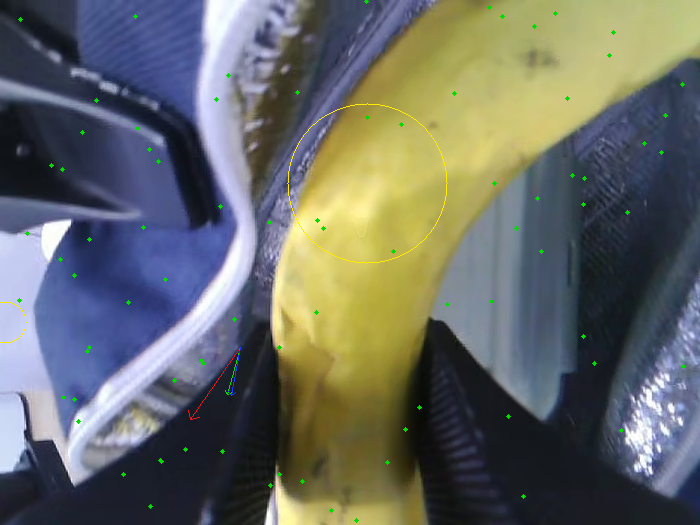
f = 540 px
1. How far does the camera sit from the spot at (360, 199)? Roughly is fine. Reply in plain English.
The spot at (360, 199) has a depth from the camera of 9 cm.
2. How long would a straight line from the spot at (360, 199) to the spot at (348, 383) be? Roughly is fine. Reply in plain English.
The spot at (360, 199) and the spot at (348, 383) are 3 cm apart.
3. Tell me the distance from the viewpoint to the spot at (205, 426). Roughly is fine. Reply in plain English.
The image puts the spot at (205, 426) at a depth of 8 cm.
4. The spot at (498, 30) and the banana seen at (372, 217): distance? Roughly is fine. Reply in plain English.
From the spot at (498, 30) to the banana seen at (372, 217) it is 4 cm.
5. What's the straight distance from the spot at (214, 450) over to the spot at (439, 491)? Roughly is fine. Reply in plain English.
The 3D distance between the spot at (214, 450) and the spot at (439, 491) comes to 4 cm.
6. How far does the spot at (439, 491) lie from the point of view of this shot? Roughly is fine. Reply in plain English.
Along the camera's viewing axis, the spot at (439, 491) is 9 cm out.
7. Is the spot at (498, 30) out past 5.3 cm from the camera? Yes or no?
yes
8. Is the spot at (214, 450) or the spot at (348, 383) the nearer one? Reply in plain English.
Between the spot at (214, 450) and the spot at (348, 383), the one more in the foreground is the spot at (214, 450).
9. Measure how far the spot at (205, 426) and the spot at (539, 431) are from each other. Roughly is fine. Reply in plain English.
The Euclidean distance from the spot at (205, 426) to the spot at (539, 431) measures 5 cm.
